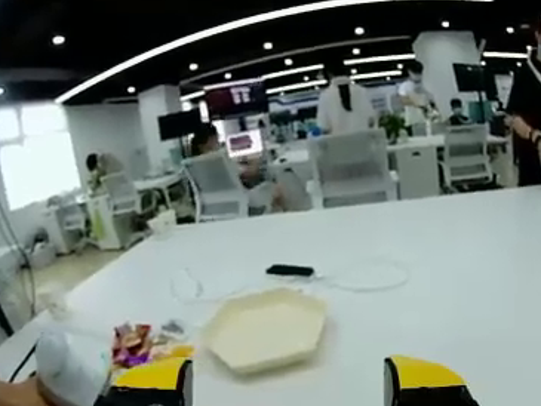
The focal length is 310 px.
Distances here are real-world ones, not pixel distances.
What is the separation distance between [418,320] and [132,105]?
23.345 ft

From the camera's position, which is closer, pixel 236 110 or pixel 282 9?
pixel 236 110

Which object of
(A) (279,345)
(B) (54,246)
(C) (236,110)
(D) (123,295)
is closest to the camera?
(A) (279,345)

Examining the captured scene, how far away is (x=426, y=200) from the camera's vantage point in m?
1.015

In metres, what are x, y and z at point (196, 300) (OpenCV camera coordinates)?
(-0.165, 0.212, 0.654)

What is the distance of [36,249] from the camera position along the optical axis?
3.708m

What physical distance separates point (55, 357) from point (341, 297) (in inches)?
19.19

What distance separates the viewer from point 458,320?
0.402m

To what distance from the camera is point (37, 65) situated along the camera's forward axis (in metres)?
3.200

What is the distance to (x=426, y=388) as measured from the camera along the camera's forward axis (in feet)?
0.246

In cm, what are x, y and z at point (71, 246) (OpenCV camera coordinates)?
(-306.8, 63.7, 410.5)

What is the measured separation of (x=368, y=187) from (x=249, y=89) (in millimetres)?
1737

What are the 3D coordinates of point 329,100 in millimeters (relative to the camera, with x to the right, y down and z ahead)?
(446, -794, 2289)

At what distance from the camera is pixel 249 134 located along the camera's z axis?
122.98 inches

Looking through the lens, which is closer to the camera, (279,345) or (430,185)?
(279,345)

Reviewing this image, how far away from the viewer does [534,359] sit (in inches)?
10.40

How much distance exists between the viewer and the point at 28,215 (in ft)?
12.800

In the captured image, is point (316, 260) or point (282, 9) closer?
point (316, 260)

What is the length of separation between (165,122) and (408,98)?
10.714ft

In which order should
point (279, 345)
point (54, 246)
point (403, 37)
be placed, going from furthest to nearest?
point (403, 37)
point (54, 246)
point (279, 345)

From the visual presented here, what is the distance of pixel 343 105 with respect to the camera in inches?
88.80

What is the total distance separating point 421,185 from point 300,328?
2583 mm

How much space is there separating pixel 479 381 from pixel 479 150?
2834 mm
